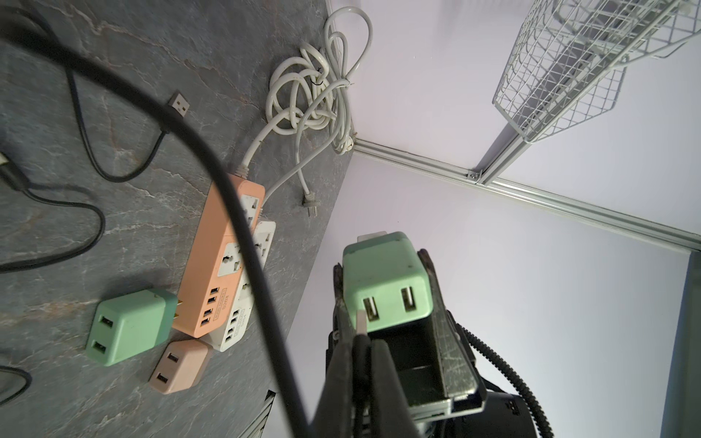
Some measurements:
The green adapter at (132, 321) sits 18.8 cm from the gripper's fingertips.
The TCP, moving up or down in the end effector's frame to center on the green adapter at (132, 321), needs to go 6.0 cm down.
